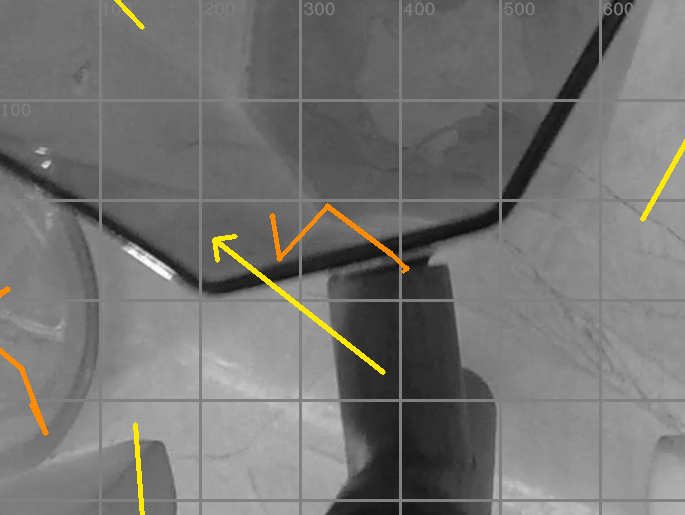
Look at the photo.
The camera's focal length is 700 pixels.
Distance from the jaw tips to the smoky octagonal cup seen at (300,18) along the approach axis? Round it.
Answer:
10 centimeters
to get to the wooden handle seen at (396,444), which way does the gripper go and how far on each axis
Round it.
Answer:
left 0 centimeters, then up 1 centimeter, then back 0 centimeters
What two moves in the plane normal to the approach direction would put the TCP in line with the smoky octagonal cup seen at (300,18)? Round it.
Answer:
left 3 centimeters, then up 4 centimeters
